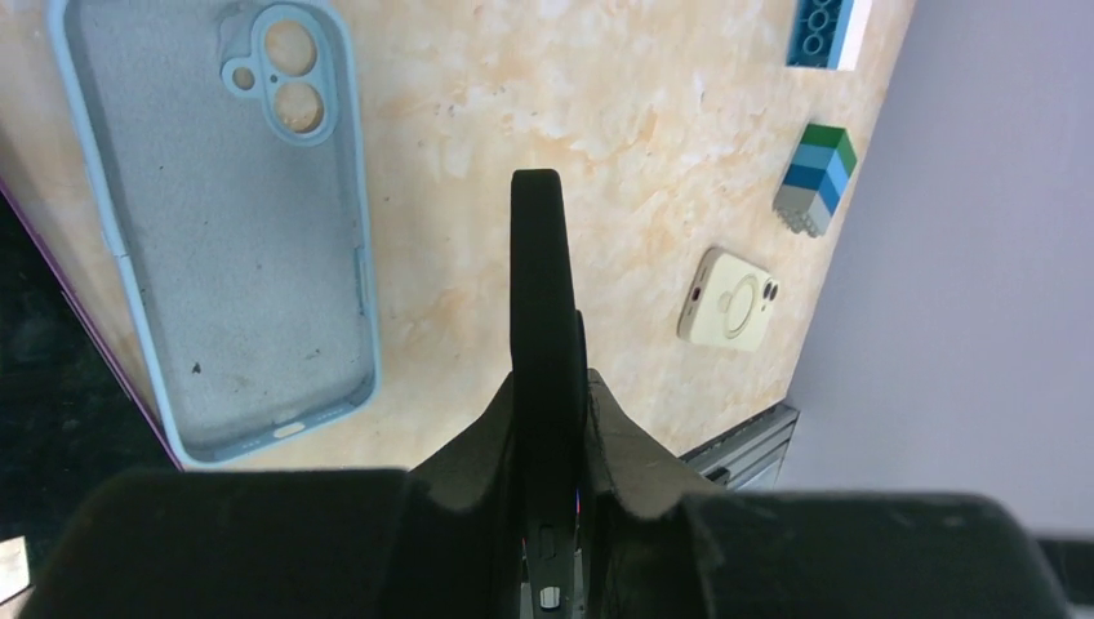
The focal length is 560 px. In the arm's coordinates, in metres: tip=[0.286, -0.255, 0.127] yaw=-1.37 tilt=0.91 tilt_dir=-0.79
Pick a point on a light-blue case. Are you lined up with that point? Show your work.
Light-blue case: pixel (234, 199)
Spot straight below the gripper: (352, 280)
Gap right in the image: about -0.036 m
Gap up in the image: about 0.038 m
Image right, in the arm's axes = (cos(yaw), sin(yaw)) = (cos(-1.37), sin(-1.37)) = (0.199, -0.980)
Image up, in the arm's axes = (-sin(yaw), cos(yaw)) = (0.980, 0.199)
Move = gap right * image right + gap up * image up = -0.036 * (0.199, -0.980) + 0.038 * (0.980, 0.199) = (0.030, 0.043) m
Goal = tip + move = (0.286, -0.255) + (0.030, 0.043) = (0.316, -0.212) m
Length of the move = sqrt(0.030^2 + 0.043^2) = 0.052 m
Lined up (within 0.02 m)? 0.052 >= 0.02, so no
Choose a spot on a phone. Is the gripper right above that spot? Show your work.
Phone: pixel (726, 312)
Spot straight below the gripper: (352, 280)
Gap right in the image: about 0.311 m
Gap up in the image: about -0.113 m
Image right, in the arm's axes = (cos(yaw), sin(yaw)) = (cos(-1.37), sin(-1.37)) = (0.199, -0.980)
Image up, in the arm's axes = (-sin(yaw), cos(yaw)) = (0.980, 0.199)
Move = gap right * image right + gap up * image up = 0.311 * (0.199, -0.980) + (-0.113) * (0.980, 0.199) = (-0.049, -0.327) m
Goal = tip + move = (0.286, -0.255) + (-0.049, -0.327) = (0.237, -0.582) m
Length of the move = sqrt((-0.049)^2 + (-0.327)^2) = 0.331 m
Lined up (within 0.02 m)? 0.331 >= 0.02, so no
